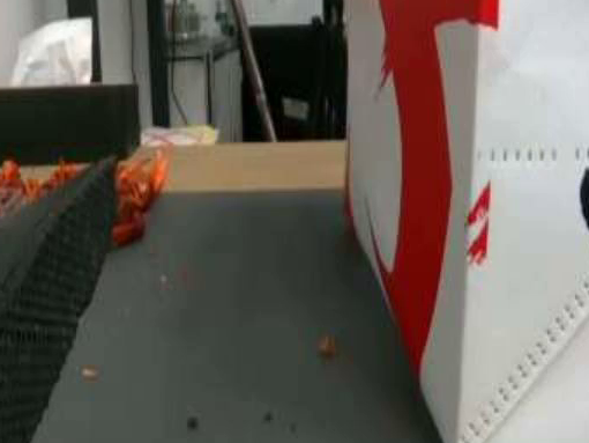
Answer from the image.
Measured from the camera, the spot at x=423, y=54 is 23.1cm away.
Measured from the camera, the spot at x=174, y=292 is 38.7cm away.
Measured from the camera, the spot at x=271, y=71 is 279.9cm away.
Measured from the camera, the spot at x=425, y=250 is 24.3cm away.
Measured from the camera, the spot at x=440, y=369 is 23.3cm away.
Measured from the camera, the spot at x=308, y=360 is 30.7cm away.
